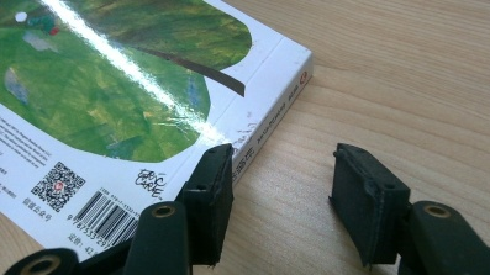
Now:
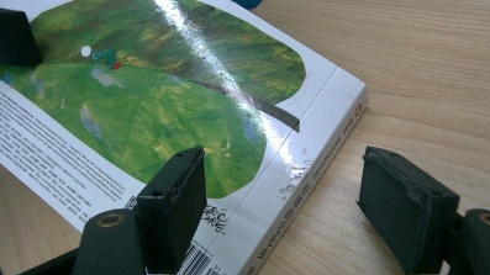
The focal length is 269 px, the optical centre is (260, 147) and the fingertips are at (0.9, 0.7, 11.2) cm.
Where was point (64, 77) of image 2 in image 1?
out of view
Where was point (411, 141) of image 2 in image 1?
[339, 110]
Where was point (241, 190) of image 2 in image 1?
[181, 154]
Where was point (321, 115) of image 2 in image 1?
[267, 80]
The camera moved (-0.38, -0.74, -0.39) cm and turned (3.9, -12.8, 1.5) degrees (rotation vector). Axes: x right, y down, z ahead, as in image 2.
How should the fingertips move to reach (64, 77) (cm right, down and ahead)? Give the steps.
In image 1: out of view, so can't triangulate
Depth ≈ 13.3 cm
Right of the camera = (x - centre x) × depth / focal length = (64 - 260) × 13.3 / 269 = -9.7 cm
Down from the camera = (y - centre y) × depth / focal length = (77 - 147) × 13.3 / 269 = -3.5 cm
From the fingertips = (right, down, depth) - fingertips = (-9.7, -3.5, 13.3) - (0.9, 0.7, 11.2) = (-10.6, -4.2, 2.1) cm
Would the fingertips close on that exact spot? no
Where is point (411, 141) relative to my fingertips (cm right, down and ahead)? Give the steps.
In image 1: (339, 110)
Lens distortion: small
Corrected for the turn = (339, 110) rotated by (-3.9, 12.8, -1.5) degrees = (408, 123)
Disparity in y = 123 - 141 = -18 px
Pixels from centre = 123 - 147 = -24 px
Depth = (focal length × move down - pixels from centre × move ahead) / disparity = (269 × (-0.74) - (-24) × (-0.39)) / (-18) = (-199.06 - 9.36) / (-18) = -208.42 / (-18) = 11.6 cm
Right of the camera = (x - centre x) × depth / focal length = (411 - 260) × 11.6 / 269 = 6.5 cm
Down from the camera = (y - centre y) × depth / focal length = (141 - 147) × 11.6 / 269 = -0.3 cm
From the fingertips = (right, down, depth) - fingertips = (6.5, -0.3, 11.6) - (0.9, 0.7, 11.2) = (5.6, -1.0, 0.4) cm
Would the fingertips close on that exact spot? no
